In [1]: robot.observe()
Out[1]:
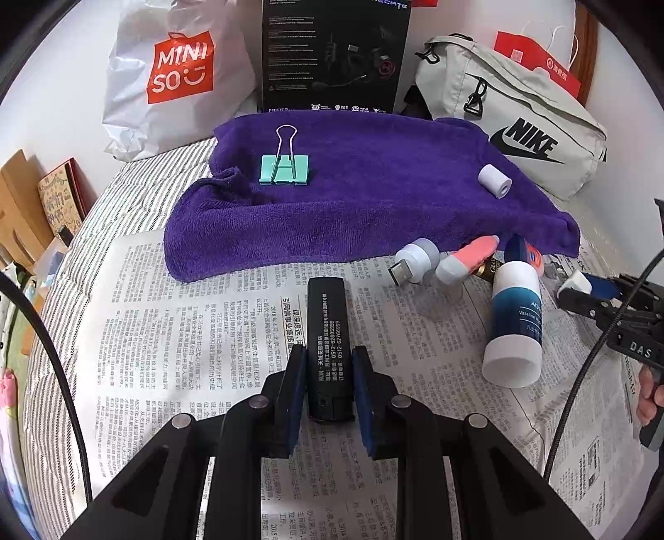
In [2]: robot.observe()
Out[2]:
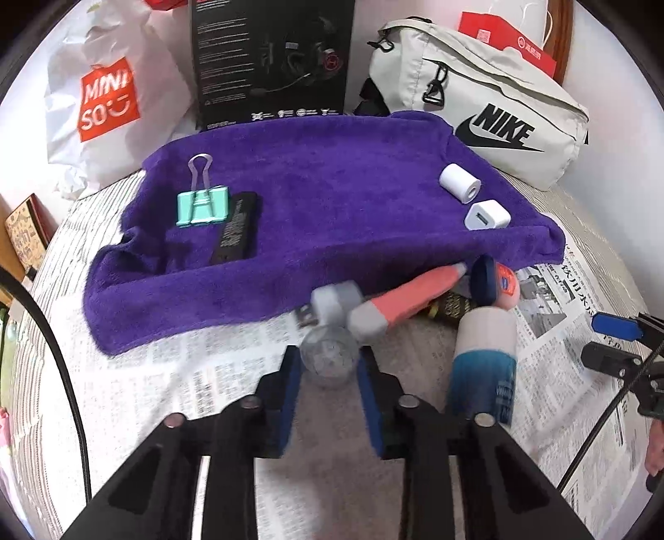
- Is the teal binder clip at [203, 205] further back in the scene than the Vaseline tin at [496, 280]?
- Yes
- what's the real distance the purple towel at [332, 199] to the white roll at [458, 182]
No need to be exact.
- 119 millimeters
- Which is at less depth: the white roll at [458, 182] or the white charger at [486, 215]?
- The white charger
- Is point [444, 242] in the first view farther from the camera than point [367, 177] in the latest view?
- No
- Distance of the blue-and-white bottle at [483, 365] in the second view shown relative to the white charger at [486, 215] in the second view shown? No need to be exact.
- 131 millimeters
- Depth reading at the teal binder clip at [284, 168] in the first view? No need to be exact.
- 199 millimeters
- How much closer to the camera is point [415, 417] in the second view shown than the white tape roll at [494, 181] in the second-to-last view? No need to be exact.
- 147 millimeters
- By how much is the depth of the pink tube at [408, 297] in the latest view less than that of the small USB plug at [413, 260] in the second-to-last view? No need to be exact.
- 23 millimeters
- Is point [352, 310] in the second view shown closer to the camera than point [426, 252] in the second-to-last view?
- Yes
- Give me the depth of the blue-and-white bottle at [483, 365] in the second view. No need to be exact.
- 93 millimeters
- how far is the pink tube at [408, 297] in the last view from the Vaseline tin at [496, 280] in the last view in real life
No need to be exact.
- 72 millimeters
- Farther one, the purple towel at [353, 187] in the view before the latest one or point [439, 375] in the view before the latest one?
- The purple towel at [353, 187] in the view before the latest one
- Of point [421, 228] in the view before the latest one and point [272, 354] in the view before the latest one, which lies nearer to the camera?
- Point [272, 354] in the view before the latest one
